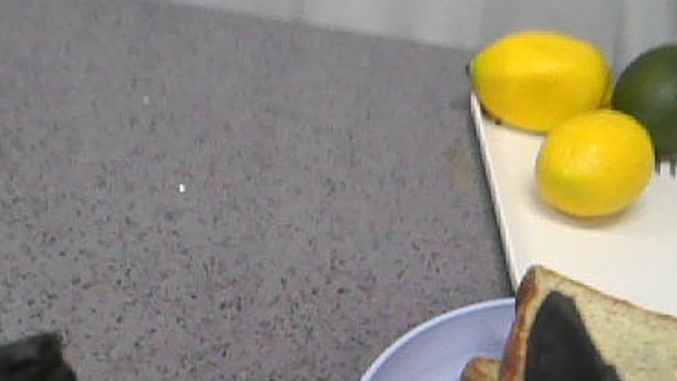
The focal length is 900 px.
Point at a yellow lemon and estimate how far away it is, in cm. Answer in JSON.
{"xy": [593, 168], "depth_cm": 47.5}
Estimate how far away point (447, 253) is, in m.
0.459
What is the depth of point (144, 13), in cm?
67.8
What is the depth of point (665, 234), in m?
0.495
